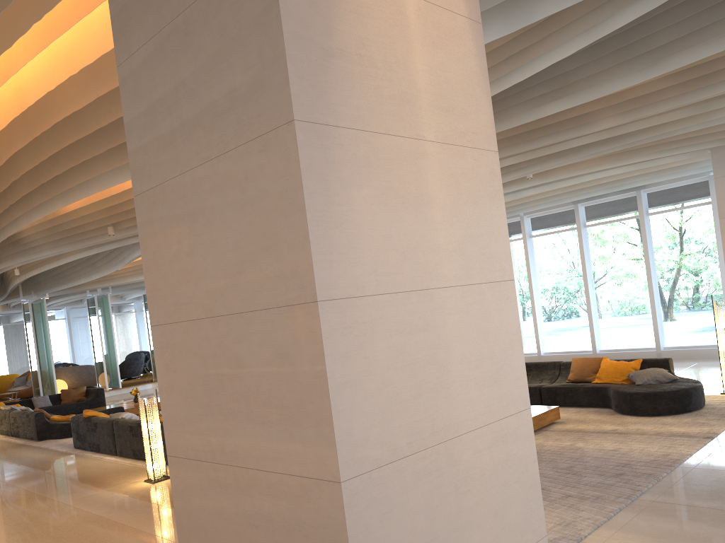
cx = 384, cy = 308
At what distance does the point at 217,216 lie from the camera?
252 cm

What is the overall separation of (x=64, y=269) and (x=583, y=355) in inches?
521

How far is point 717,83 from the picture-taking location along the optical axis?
6.21 meters

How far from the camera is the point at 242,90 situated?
232 centimetres

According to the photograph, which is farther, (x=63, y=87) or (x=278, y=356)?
(x=63, y=87)

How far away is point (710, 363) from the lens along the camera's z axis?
11660mm

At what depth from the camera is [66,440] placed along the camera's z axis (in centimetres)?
1222

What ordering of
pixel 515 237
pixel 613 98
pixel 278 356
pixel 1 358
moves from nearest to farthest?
1. pixel 278 356
2. pixel 613 98
3. pixel 515 237
4. pixel 1 358

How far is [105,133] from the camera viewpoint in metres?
6.05

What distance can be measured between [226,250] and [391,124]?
825mm

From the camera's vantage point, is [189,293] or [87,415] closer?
[189,293]

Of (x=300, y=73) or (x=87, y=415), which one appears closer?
(x=300, y=73)

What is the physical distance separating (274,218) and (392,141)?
1.94ft

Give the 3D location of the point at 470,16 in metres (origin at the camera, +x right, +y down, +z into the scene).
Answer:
(0.41, -1.38, 2.97)

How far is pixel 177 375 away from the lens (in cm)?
287

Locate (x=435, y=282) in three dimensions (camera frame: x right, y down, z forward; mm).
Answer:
(211, -105, 2602)

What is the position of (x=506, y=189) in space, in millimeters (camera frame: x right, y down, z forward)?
(2113, -2038, 10844)

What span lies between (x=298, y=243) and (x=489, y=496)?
1408 mm

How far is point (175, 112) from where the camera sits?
2665 mm

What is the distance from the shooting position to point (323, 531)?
223 centimetres

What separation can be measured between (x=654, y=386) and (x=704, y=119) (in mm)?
3354

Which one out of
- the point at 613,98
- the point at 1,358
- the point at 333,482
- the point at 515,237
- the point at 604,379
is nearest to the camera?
the point at 333,482

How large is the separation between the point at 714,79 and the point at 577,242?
806 centimetres
